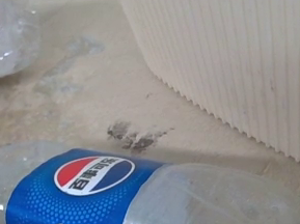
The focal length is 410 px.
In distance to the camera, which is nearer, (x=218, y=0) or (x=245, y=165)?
(x=218, y=0)

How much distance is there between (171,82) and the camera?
22.6 cm

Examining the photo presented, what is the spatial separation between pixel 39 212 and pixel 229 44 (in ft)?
0.299

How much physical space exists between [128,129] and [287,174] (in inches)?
3.38

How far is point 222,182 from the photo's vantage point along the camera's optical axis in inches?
5.22

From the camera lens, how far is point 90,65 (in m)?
0.265

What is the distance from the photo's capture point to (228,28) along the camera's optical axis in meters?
0.150

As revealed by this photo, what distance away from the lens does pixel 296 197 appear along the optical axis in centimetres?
17.0

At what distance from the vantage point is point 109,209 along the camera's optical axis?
0.119m

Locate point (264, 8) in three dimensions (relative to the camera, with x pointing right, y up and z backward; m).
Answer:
(0.037, 0.033, -0.130)

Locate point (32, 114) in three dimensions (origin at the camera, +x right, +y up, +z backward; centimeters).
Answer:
(-6.9, -0.2, -24.6)

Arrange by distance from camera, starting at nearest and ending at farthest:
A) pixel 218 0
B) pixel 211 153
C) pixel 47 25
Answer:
pixel 218 0 < pixel 211 153 < pixel 47 25

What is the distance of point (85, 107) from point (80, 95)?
1.2 cm

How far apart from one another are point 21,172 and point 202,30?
0.288 feet

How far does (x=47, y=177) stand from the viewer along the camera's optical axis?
0.446ft

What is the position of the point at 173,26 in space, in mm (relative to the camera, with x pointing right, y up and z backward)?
(11, 38, -182)

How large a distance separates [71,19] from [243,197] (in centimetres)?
22.0

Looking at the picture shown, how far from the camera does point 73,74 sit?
0.863 ft

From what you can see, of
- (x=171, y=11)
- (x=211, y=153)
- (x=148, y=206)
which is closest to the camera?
(x=148, y=206)

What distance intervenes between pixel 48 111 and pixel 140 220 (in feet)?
0.474

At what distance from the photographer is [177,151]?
202mm

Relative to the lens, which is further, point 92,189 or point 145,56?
point 145,56

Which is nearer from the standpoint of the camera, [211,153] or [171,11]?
[171,11]
